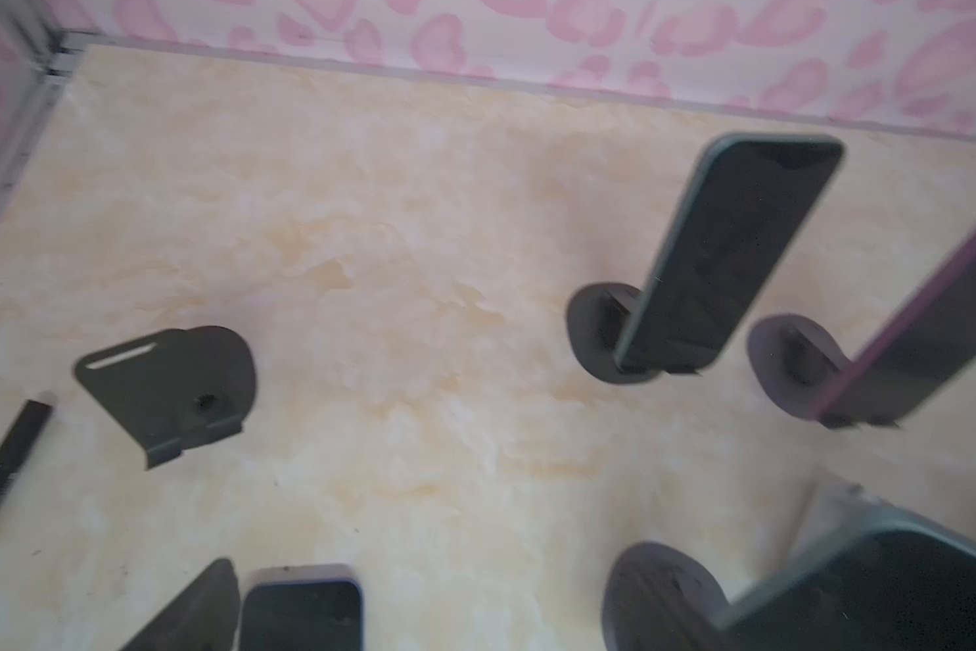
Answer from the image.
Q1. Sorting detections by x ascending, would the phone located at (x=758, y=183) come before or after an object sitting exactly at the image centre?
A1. after

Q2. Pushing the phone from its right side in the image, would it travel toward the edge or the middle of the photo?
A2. the middle

